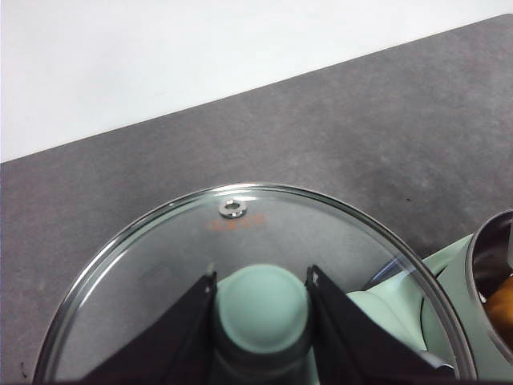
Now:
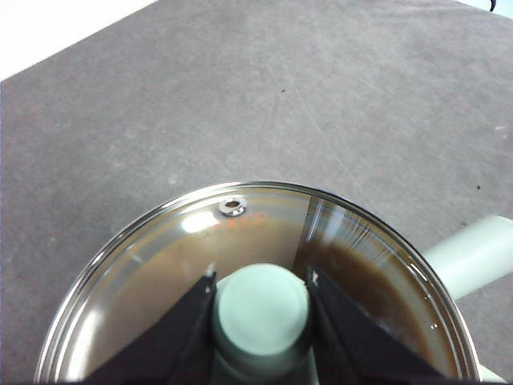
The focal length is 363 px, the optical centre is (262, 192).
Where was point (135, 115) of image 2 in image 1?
[398, 127]
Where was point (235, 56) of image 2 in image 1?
[479, 103]
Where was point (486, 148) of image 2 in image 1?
out of view
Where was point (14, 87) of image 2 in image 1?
[311, 81]
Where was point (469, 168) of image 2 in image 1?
out of view
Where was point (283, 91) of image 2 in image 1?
out of view
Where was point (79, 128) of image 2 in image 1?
[358, 125]
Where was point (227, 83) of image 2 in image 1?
[471, 123]
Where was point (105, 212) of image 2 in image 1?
[376, 190]
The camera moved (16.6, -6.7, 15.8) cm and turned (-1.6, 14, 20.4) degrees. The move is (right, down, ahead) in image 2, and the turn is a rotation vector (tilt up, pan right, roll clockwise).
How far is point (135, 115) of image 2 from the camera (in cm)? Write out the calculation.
In image 1: (398, 127)
Lens distortion: small
Corrected for the turn = (398, 127) rotated by (1.6, -14, -20.4) degrees = (275, 94)
Parallax in x = 275 − 135 = 140 px
Pixels from centre = 275 − 262 = 13 px
Depth = (focal length × move right − pixels from centre × move ahead) / parallax = (363 × 16.6 − 13 × 15.8) / 140 = (6025.8 − 205.4) / 140 = 5820.4 / 140 = 41.6 cm
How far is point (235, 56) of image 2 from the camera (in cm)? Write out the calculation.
In image 1: (479, 103)
Lens distortion: small
Corrected for the turn = (479, 103) rotated by (1.6, -14, -20.4) degrees = (334, 52)
Parallax in x = 334 − 235 = 99 px
Pixels from centre = 334 − 262 = 72 px
Depth = (focal length × move right − pixels from centre × move ahead) / parallax = (363 × 16.6 − 72 × 15.8) / 99 = (6025.8 − 1137.6) / 99 = 4888.2 / 99 = 49.4 cm
